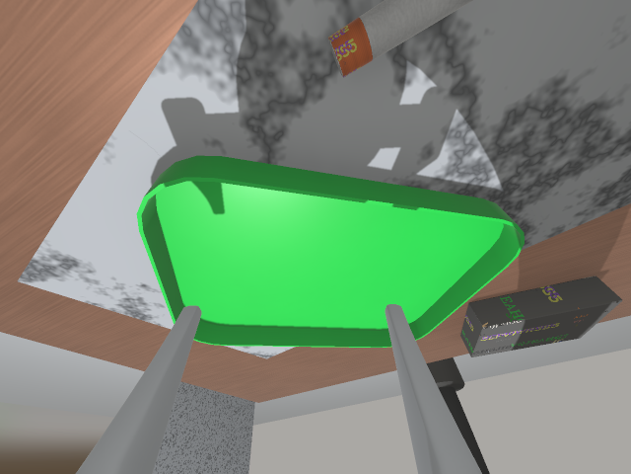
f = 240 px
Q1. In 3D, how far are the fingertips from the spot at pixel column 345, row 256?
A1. approximately 7.5 centimetres

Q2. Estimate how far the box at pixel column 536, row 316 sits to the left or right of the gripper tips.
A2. 22.0 centimetres to the right

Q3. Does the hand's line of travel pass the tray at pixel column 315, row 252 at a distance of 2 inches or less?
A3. yes

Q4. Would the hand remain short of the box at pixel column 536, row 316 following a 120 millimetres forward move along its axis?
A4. no

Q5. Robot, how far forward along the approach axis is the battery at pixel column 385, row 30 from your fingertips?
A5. approximately 4.4 centimetres

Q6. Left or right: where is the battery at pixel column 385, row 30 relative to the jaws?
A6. right

